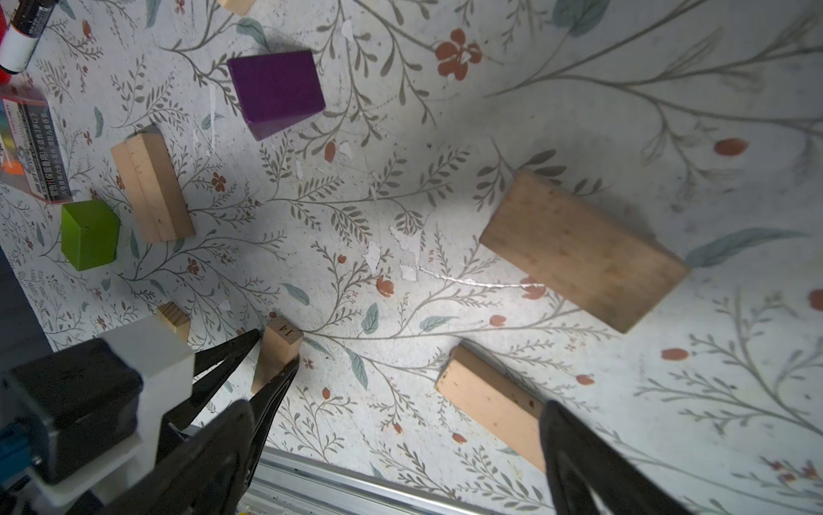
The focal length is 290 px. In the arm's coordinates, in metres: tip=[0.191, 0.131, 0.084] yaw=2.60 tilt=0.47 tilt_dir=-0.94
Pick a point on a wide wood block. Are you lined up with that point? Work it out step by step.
Wide wood block: at (579, 249)
Going straight down, the gripper lands at: (452, 310)
Offset right in the image ≈ 0.050 m
Offset up in the image ≈ 0.047 m
Image right, in the arm's axes = (cos(yaw), sin(yaw)) = (cos(2.60), sin(2.60)) = (-0.857, 0.516)
Image up, in the arm's axes = (-sin(yaw), cos(yaw)) = (-0.516, -0.857)
Move = offset right * image right + offset up * image up = 0.050 * (-0.857, 0.516) + 0.047 * (-0.516, -0.857) = (-0.067, -0.014) m
New position = tip + move = (0.191, 0.131) + (-0.067, -0.014) = (0.124, 0.117) m
Length of the move = sqrt((-0.067)^2 + (-0.014)^2) = 0.068 m
Lined up (within 0.02 m)? 0.068 >= 0.02, so no
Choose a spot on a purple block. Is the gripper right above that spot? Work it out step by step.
Purple block: at (275, 89)
Going straight down, the gripper lands at: (452, 310)
Offset right in the image ≈ -0.094 m
Offset up in the image ≈ 0.107 m
Image right, in the arm's axes = (cos(yaw), sin(yaw)) = (cos(2.60), sin(2.60)) = (-0.857, 0.516)
Image up, in the arm's axes = (-sin(yaw), cos(yaw)) = (-0.516, -0.857)
Move = offset right * image right + offset up * image up = -0.094 * (-0.857, 0.516) + 0.107 * (-0.516, -0.857) = (0.025, -0.140) m
New position = tip + move = (0.191, 0.131) + (0.025, -0.140) = (0.216, -0.009) m
Length of the move = sqrt(0.025^2 + (-0.140)^2) = 0.142 m
Lined up (within 0.02 m)? 0.142 >= 0.02, so no
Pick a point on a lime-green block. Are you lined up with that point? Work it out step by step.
Lime-green block: at (89, 234)
Going straight down, the gripper lands at: (452, 310)
Offset right in the image ≈ -0.338 m
Offset up in the image ≈ 0.011 m
Image right, in the arm's axes = (cos(yaw), sin(yaw)) = (cos(2.60), sin(2.60)) = (-0.857, 0.516)
Image up, in the arm's axes = (-sin(yaw), cos(yaw)) = (-0.516, -0.857)
Move = offset right * image right + offset up * image up = -0.338 * (-0.857, 0.516) + 0.011 * (-0.516, -0.857) = (0.284, -0.184) m
New position = tip + move = (0.191, 0.131) + (0.284, -0.184) = (0.475, -0.053) m
Length of the move = sqrt(0.284^2 + (-0.184)^2) = 0.338 m
Lined up (within 0.02 m)? 0.338 >= 0.02, so no
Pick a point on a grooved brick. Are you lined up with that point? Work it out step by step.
Grooved brick: at (151, 187)
Going straight down, the gripper lands at: (452, 310)
Offset right in the image ≈ -0.233 m
Offset up in the image ≈ 0.054 m
Image right, in the arm's axes = (cos(yaw), sin(yaw)) = (cos(2.60), sin(2.60)) = (-0.857, 0.516)
Image up, in the arm's axes = (-sin(yaw), cos(yaw)) = (-0.516, -0.857)
Move = offset right * image right + offset up * image up = -0.233 * (-0.857, 0.516) + 0.054 * (-0.516, -0.857) = (0.172, -0.167) m
New position = tip + move = (0.191, 0.131) + (0.172, -0.167) = (0.363, -0.036) m
Length of the move = sqrt(0.172^2 + (-0.167)^2) = 0.240 m
Lined up (within 0.02 m)? 0.240 >= 0.02, so no
